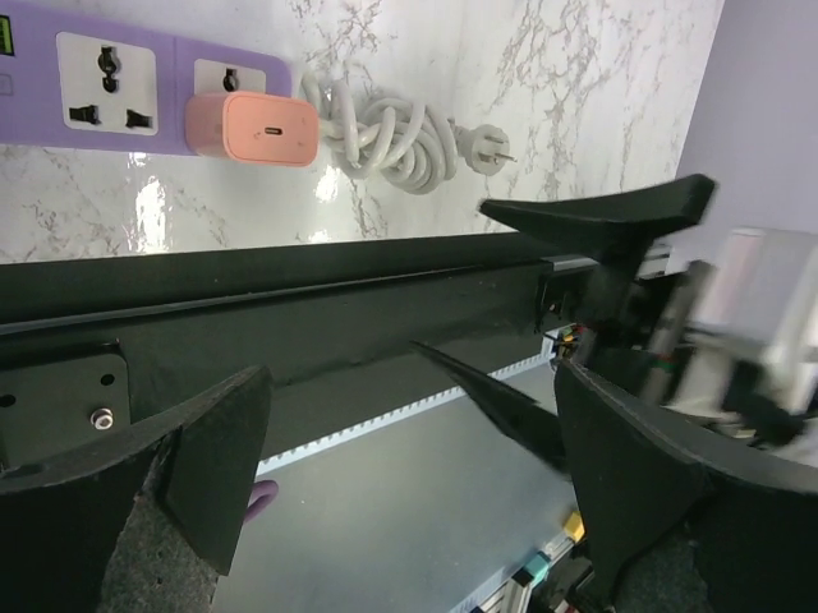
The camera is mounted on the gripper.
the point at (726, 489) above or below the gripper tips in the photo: below
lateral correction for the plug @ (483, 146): right
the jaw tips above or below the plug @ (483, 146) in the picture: below
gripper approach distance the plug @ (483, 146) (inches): 9.2
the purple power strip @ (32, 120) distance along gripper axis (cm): 10.0
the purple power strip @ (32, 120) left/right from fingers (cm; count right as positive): -14.9
